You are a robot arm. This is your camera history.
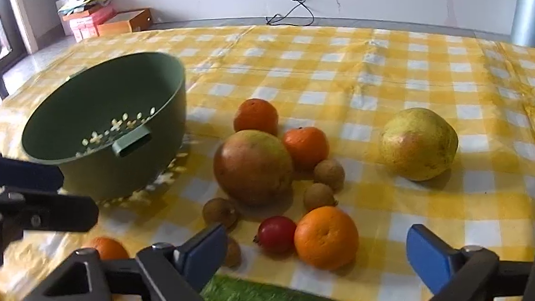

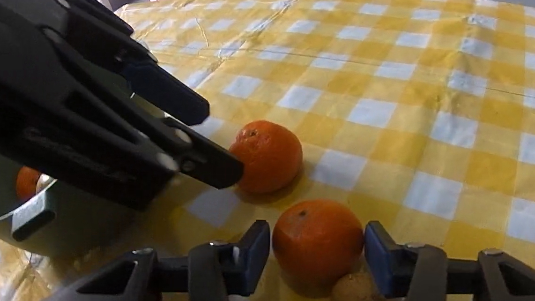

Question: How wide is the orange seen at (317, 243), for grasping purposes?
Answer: 3.8 cm.

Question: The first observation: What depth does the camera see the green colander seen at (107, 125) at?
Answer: 39.7 cm.

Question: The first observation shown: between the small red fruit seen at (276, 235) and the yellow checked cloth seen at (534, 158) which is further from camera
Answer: The yellow checked cloth.

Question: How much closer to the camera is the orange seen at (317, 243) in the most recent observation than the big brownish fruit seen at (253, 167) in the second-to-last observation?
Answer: 13.8 cm.

